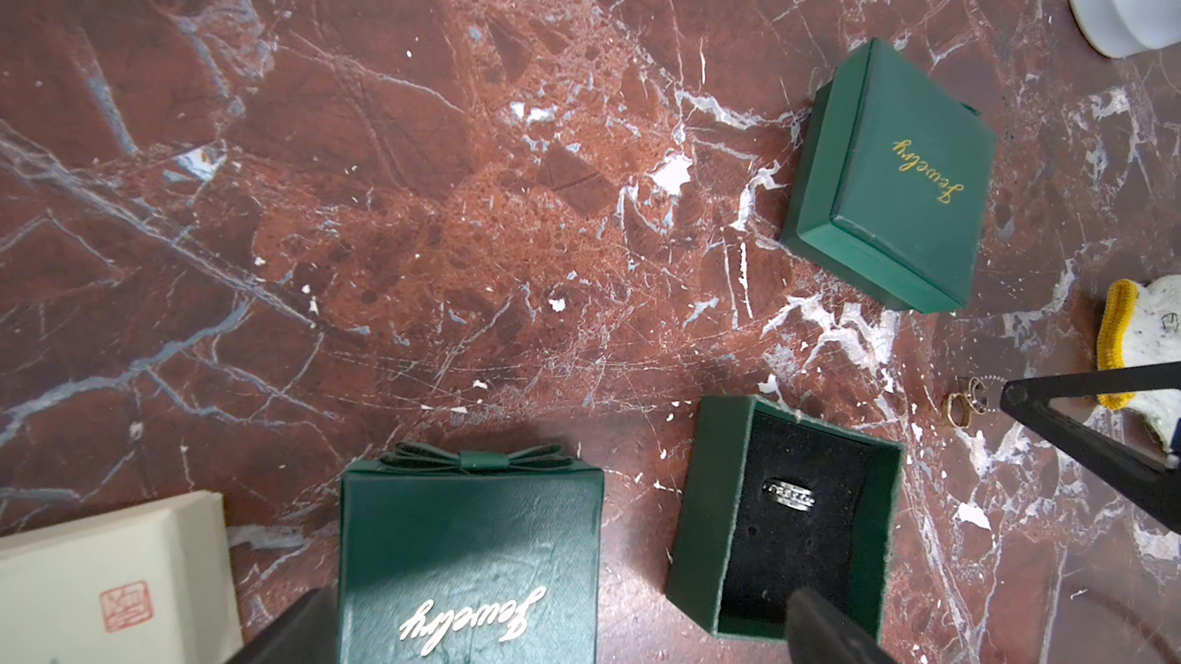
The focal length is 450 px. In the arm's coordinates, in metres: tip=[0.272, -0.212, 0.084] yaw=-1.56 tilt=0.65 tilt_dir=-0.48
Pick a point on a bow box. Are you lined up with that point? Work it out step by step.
Bow box: at (468, 570)
Where the gripper would land if it went straight down: (510, 546)
Error right in the image ≈ -0.013 m
Error up in the image ≈ -0.006 m
Image right, in the arm's axes = (cos(yaw), sin(yaw)) = (cos(-1.56), sin(-1.56)) = (0.011, -1.000)
Image up, in the arm's axes = (-sin(yaw), cos(yaw)) = (1.000, 0.011)
Move = error right × image right + error up × image up = -0.013 × (0.011, -1.000) + (-0.006) × (1.000, 0.011) = (-0.006, 0.013) m
New position = tip + move = (0.272, -0.212) + (-0.006, 0.013) = (0.266, -0.199) m
Distance to move = √((-0.006)² + 0.013²) = 0.014 m
Lined up (within 0.02 m)? 0.014 < 0.02, so yes
